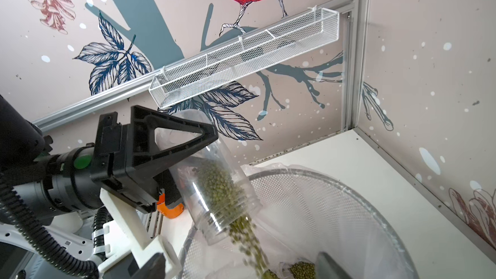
[request] how far is the tilted jar near (201, 174) in front of gripper along the direction its pointing
Reply in plain English.
[reply] That'd be 8.7 centimetres.
[request] how far left or right do the fingers have to go to be in line with the tilted jar near (201, 174)
Reply in plain English.
[reply] Approximately 3.6 centimetres left.
